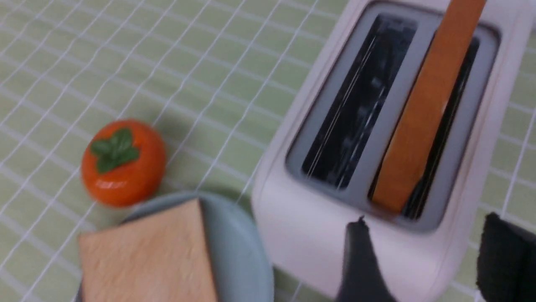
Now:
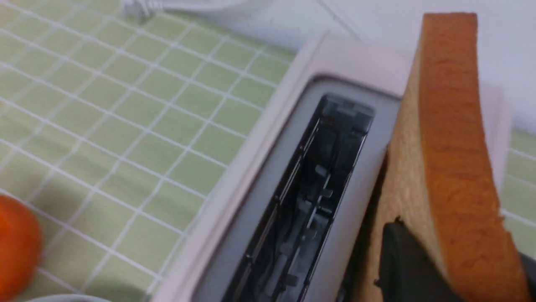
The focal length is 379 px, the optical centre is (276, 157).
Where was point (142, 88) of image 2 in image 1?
[227, 32]
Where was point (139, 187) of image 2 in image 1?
[231, 114]
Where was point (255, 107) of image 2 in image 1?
[320, 39]
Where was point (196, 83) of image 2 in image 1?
[272, 24]
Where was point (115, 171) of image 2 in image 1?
[212, 102]
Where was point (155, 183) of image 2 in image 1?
[243, 110]
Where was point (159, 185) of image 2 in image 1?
[246, 111]
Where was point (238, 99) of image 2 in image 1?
[308, 34]
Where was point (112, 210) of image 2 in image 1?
[212, 132]
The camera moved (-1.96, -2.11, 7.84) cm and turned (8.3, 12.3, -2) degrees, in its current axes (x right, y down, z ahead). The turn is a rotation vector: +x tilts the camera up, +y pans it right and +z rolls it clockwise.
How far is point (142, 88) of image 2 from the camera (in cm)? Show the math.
Match in image 1: (227, 32)
Lens distortion: small
With the camera's turn undone = (227, 32) rotated by (-8.3, -12.3, 2) degrees = (148, 83)
Disparity in x = 148 - 142 = 6 px, too small to triangulate
Depth by eye ~ 47.7 cm
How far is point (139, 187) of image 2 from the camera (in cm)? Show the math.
Match in image 1: (231, 114)
Lens distortion: small
With the camera's turn undone = (231, 114) rotated by (-8.3, -12.3, 2) degrees = (146, 165)
Disparity in y = 165 - 187 = -22 px
Pixels from centre = 165 - 157 = 8 px
Depth = (focal length * move down - pixels from centre * move ahead) / disparity = (379 * (-2.11) - 8 * 7.84) / (-22) = (-799.69 - 62.72) / (-22) = -862.41 / (-22) = 39.2 cm
